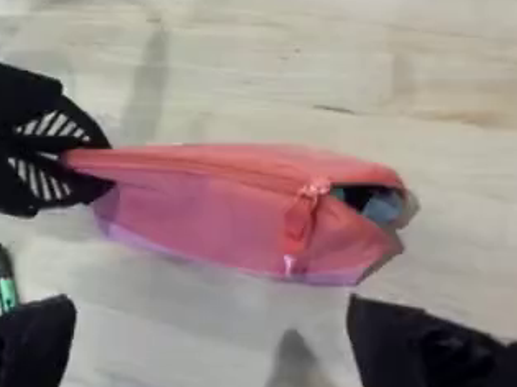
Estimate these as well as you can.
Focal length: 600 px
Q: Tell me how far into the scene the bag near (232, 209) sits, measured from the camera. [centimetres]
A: about 36.8 cm
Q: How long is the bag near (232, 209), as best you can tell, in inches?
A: about 7.6 in
